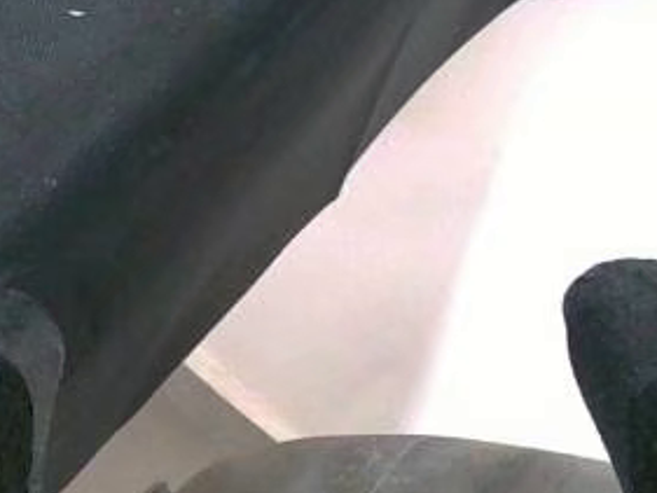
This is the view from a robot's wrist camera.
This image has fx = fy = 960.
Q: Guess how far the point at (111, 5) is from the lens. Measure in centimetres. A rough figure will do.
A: It's roughly 18 cm from the lens.
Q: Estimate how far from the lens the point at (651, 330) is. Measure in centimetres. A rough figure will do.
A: Around 9 cm.
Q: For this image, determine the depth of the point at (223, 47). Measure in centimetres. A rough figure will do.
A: Somewhere near 19 cm.
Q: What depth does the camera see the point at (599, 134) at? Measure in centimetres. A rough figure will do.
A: The depth is 50 cm.
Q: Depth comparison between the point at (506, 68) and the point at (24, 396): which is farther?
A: Looks like the point at (506, 68).
